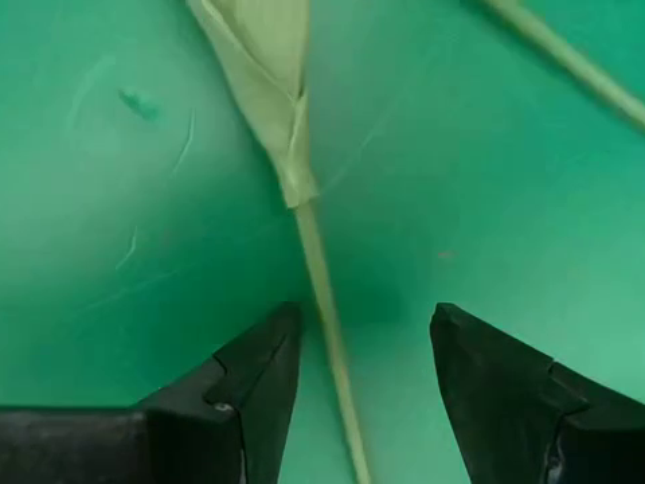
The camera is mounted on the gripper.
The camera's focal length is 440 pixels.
Prompt: Tell me by how much the surface at [293, 170] is farther from the camera than the surface at [599, 391]. In inches, please. Answer in JSON.
Response: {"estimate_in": 1.5}

Prompt: Taking 2.8 inches as the threshold, is the surface at [566, 62] beyond it from the camera? Answer in JSON.
Response: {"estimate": true}

Prompt: The surface at [419, 390] nearer to the lens than the surface at [234, 182]? Answer in JSON.
Response: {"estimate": false}

Prompt: How far does the camera sit from the surface at [238, 188]? In inches, please. Answer in JSON.
Response: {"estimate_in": 4.1}

Prompt: Could you estimate how far the surface at [113, 120] is from the camera? In inches, please. Answer in JSON.
Response: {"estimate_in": 3.8}

